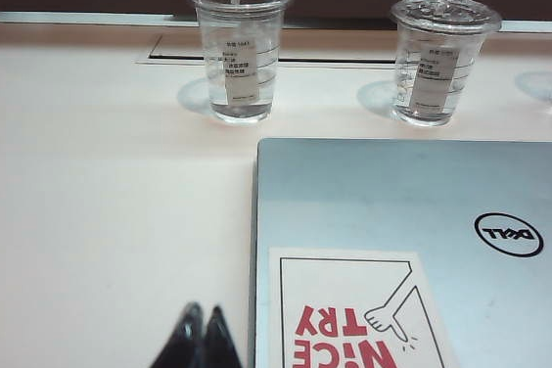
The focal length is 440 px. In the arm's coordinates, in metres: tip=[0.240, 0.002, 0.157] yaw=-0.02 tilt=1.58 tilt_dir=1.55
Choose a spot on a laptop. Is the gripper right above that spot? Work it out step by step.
Laptop: pixel (397, 243)
Spot straight below the gripper: below the image
Error right in the image ≈ 0.100 m
Error up in the image ≈ 0.154 m
Image right, in the arm's axes = (cos(yaw), sin(yaw)) = (cos(-0.02), sin(-0.02)) = (1.000, -0.020)
Image up, in the arm's axes = (-sin(yaw), cos(yaw)) = (0.020, 1.000)
Move = error right × image right + error up × image up = 0.100 × (1.000, -0.020) + 0.154 × (0.020, 1.000) = (0.103, 0.152) m
Goal = tip + move = (0.240, 0.002) + (0.103, 0.152) = (0.343, 0.154) m
Length of the move = √(0.103² + 0.152²) = 0.184 m
Lined up (within 0.02 m)? 0.184 ≥ 0.02, so no
